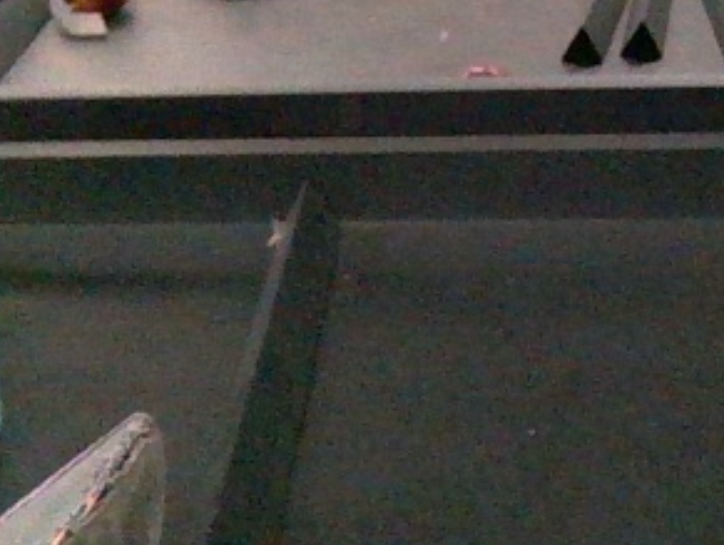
- depth of the surface at <43, 46> relative to the surface at <31, 439>, how much more
[A] 56 cm
[B] 33 cm
- [A]
- From where this photo was taken, how far away is the surface at <715, 369>?
[A] 20 cm
[B] 37 cm
[C] 68 cm
[D] 126 cm
- [C]
- What's the distance to the surface at <682, 434> from the camera position?
[A] 63 cm
[B] 41 cm
- [A]
